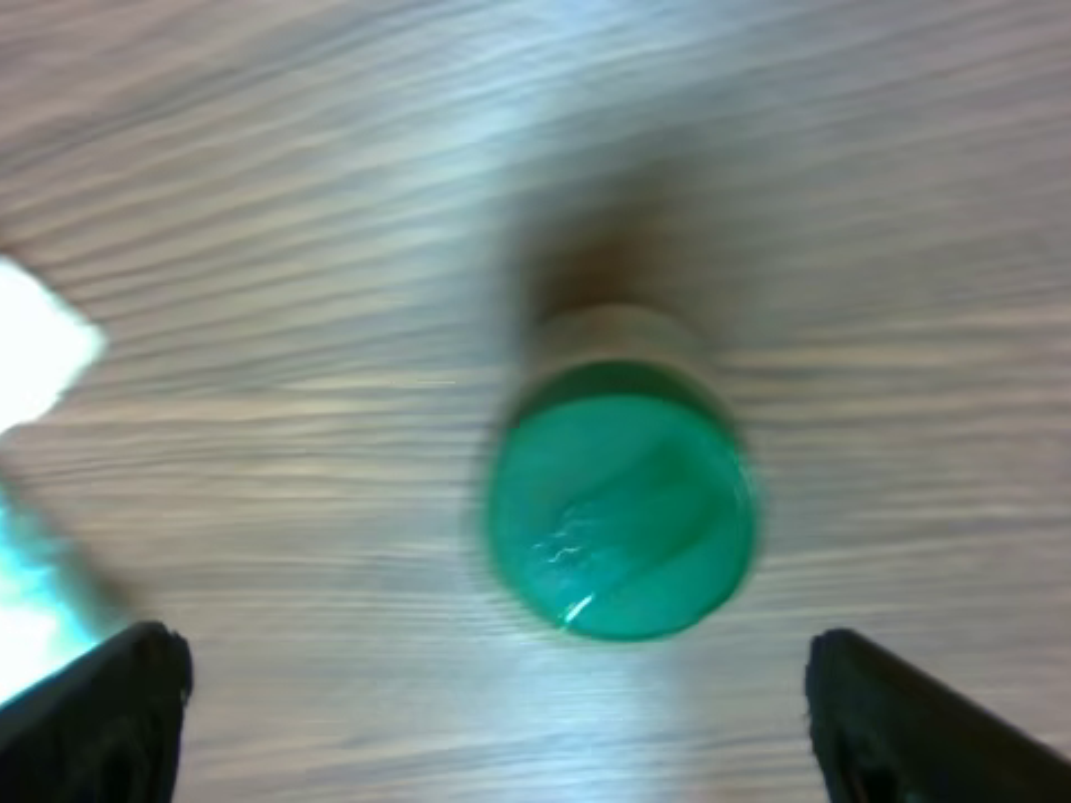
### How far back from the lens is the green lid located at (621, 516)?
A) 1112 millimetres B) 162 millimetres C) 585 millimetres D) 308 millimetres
B) 162 millimetres

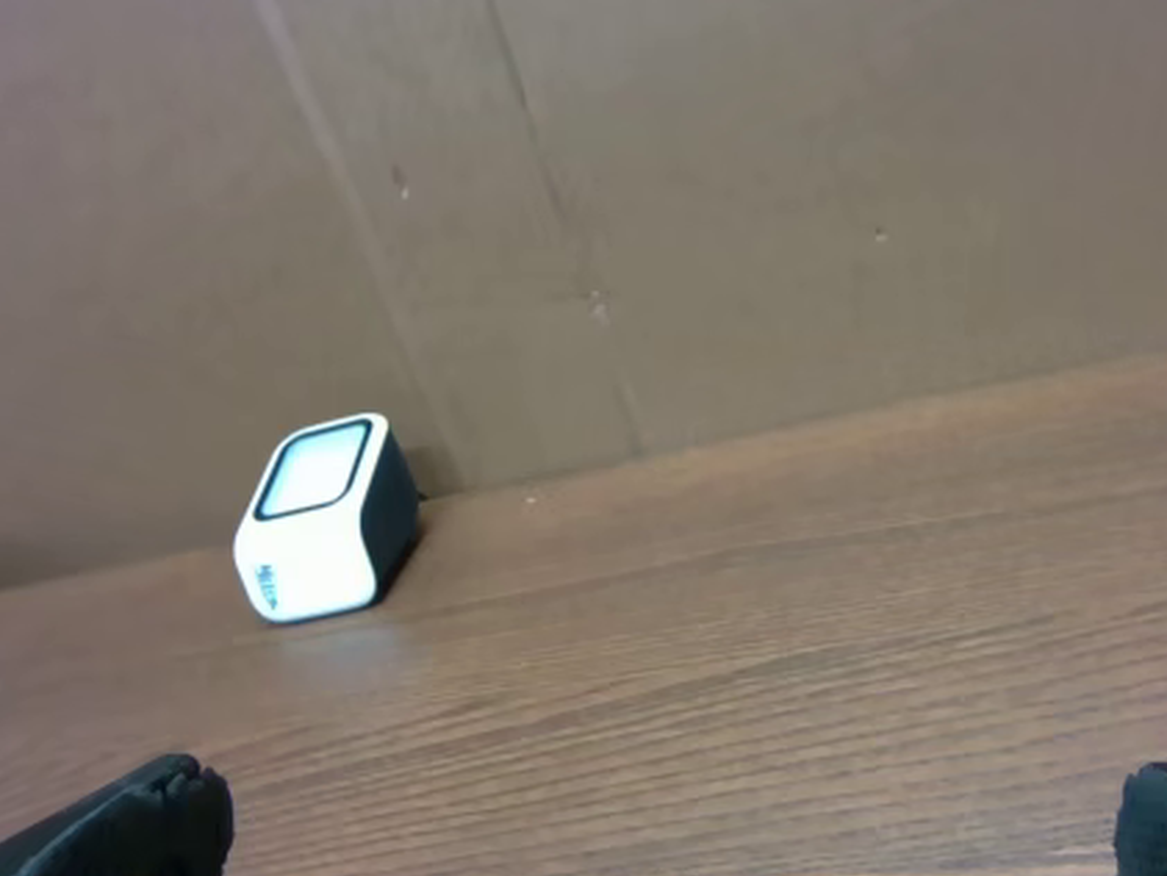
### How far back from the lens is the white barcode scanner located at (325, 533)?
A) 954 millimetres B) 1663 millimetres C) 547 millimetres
C) 547 millimetres

